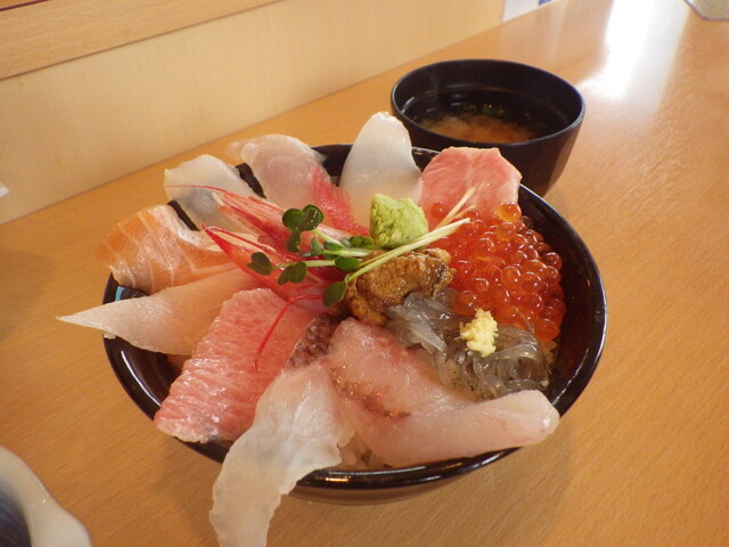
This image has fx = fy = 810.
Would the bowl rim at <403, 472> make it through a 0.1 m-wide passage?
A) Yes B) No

B) No

